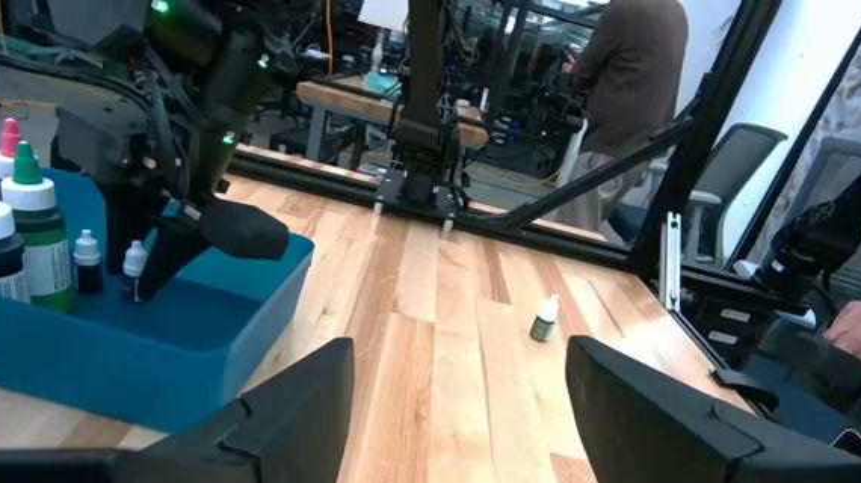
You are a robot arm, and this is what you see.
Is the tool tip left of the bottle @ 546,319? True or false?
true
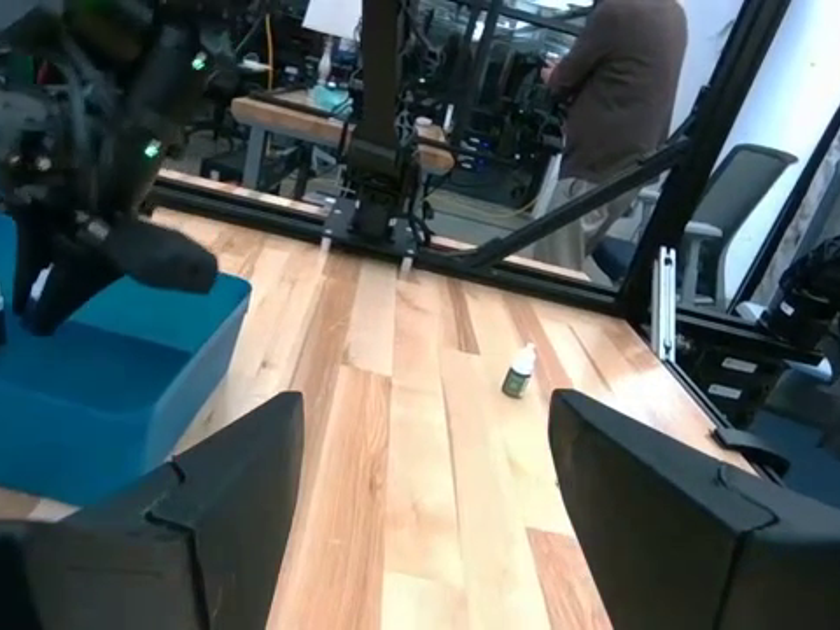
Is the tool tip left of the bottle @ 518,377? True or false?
true
